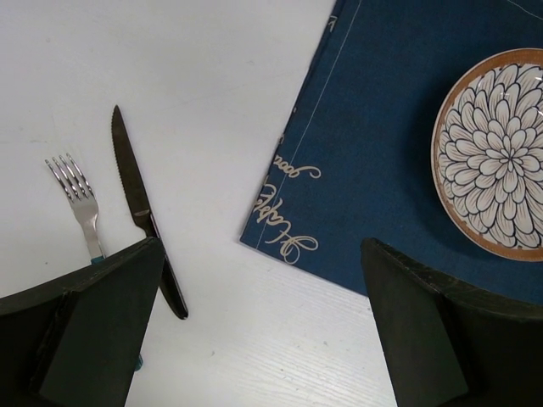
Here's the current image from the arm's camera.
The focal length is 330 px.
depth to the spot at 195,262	32 cm
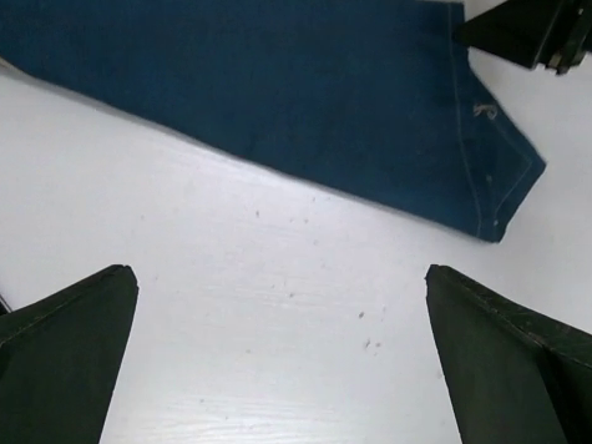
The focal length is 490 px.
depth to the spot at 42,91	33 cm
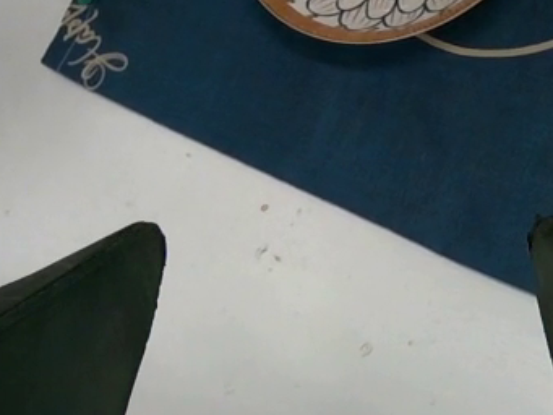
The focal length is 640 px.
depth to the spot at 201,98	44 cm
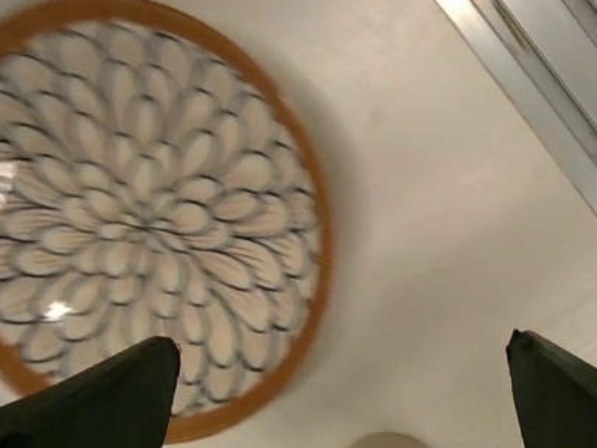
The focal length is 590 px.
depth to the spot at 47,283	32 cm
